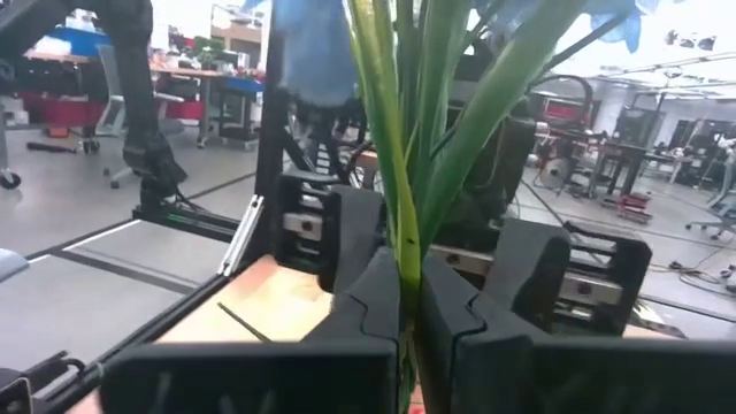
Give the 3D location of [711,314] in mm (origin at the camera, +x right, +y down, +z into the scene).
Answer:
(2361, 759, 2549)

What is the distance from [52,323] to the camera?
57.79 inches

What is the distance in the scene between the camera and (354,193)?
0.19 metres

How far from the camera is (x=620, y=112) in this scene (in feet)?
12.98

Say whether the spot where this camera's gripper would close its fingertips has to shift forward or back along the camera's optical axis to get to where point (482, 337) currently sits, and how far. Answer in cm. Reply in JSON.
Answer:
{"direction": "back", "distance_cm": 5.0}

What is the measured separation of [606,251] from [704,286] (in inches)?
152.35

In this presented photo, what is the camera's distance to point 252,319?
0.50 meters

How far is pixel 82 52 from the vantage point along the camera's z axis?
2.91m

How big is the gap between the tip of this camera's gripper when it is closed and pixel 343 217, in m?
0.08

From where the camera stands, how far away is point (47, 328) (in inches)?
56.58

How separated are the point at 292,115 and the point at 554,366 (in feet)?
2.00

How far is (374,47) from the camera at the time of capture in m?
0.09

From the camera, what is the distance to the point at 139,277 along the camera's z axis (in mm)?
1855

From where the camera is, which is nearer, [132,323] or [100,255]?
[132,323]

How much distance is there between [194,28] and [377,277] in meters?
4.60

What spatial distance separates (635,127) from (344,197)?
4.80 m

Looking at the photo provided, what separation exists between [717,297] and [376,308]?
12.715 ft

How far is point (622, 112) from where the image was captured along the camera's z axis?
12.959 feet

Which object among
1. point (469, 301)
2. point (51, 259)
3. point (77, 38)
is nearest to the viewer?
point (469, 301)

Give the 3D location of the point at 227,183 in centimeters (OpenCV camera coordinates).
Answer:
(-126.6, -18.7, 336.9)

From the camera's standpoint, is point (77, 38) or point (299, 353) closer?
point (299, 353)

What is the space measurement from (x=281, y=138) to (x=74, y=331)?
56.42 inches

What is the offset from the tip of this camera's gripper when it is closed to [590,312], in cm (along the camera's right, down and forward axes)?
(9.3, 3.2, 6.3)

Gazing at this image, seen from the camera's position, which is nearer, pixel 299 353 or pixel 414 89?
pixel 299 353

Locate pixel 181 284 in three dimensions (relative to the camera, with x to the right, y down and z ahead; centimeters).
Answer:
(-93.0, 40.2, 185.7)

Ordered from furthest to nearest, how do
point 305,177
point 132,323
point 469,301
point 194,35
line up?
point 194,35 → point 132,323 → point 305,177 → point 469,301

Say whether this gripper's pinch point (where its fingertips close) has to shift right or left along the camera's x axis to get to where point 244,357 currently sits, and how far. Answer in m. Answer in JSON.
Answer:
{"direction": "left", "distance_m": 0.022}
